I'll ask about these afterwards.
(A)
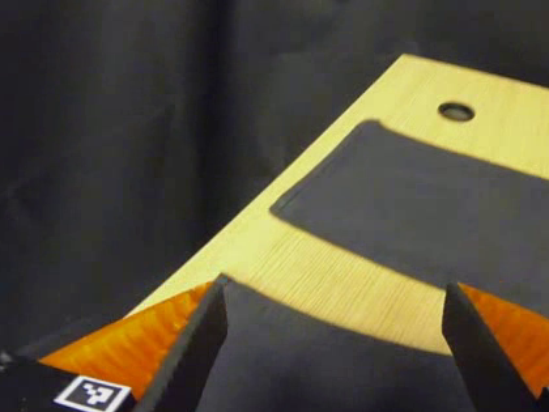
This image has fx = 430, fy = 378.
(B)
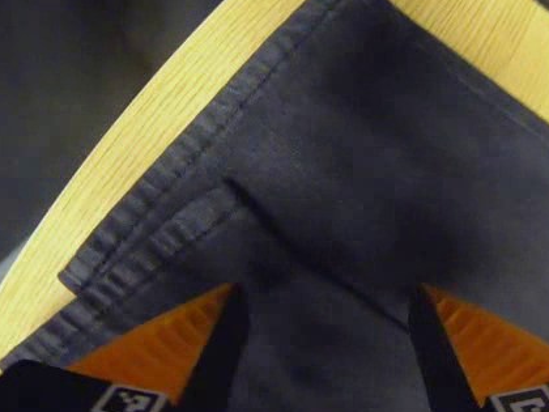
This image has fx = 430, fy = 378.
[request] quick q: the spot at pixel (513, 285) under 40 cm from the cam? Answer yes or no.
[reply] yes
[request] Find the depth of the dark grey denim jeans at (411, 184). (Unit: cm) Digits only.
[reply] 17.7
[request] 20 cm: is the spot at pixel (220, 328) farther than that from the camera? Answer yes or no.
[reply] no
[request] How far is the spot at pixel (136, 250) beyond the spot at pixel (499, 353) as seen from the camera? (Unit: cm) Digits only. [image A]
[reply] 74.8
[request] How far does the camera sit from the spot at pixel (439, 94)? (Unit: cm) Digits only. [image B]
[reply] 17.7
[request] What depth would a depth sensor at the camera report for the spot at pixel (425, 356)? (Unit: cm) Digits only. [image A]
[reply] 26.5
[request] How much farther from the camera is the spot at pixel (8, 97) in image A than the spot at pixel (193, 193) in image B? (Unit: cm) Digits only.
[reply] 33.4
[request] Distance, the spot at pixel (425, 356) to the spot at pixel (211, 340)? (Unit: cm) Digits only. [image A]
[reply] 18.6
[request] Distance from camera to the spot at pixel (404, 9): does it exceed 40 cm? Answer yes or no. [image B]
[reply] no
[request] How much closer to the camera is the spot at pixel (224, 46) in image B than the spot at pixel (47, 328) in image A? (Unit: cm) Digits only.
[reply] 59.4
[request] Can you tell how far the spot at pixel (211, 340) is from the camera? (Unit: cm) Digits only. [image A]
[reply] 14.3
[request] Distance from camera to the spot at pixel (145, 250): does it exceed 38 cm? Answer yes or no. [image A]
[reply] yes
